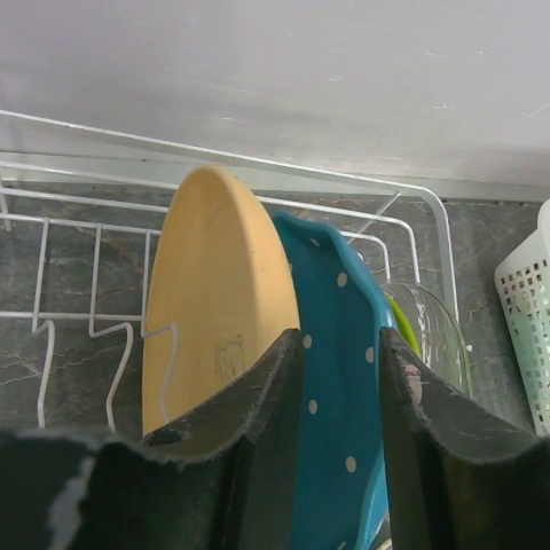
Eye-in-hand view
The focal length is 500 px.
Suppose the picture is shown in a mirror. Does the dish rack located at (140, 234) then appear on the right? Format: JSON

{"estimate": "yes"}

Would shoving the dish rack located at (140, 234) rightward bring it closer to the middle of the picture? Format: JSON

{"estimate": "yes"}

